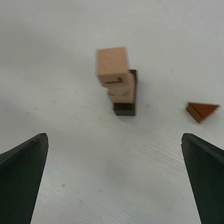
- The pale cube @ (x=113, y=65) closer than 4.2 inches to the fingertips?
- Yes.
